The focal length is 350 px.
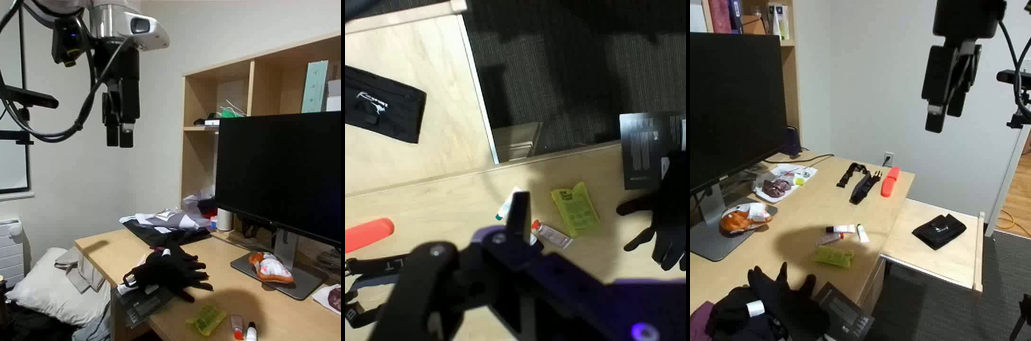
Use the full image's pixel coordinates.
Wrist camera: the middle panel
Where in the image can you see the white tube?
(506, 205)

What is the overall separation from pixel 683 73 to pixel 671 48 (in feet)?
0.329

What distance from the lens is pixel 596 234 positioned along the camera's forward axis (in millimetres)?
628

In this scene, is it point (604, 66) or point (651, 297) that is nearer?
point (651, 297)

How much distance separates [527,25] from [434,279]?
4.242 feet

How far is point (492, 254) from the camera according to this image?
0.356 feet

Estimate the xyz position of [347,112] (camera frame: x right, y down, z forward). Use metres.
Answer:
(-0.291, -0.102, 0.655)

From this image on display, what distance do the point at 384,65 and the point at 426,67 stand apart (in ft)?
0.238

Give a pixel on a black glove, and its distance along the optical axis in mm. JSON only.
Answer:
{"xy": [677, 208], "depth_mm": 525}

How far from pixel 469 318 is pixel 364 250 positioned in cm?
24.9

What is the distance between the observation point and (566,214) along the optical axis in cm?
60.4

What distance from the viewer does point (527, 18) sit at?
4.115 feet

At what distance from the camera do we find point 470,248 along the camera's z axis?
121 mm

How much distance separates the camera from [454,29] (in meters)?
0.606

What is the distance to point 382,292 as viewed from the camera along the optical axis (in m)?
0.758

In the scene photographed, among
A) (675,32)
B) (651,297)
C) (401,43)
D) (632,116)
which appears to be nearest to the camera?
(651,297)

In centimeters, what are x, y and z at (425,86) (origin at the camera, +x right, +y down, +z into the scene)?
(-15.7, -15.1, 64.7)

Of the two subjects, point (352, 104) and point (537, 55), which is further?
point (537, 55)

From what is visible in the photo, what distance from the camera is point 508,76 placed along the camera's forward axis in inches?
52.85
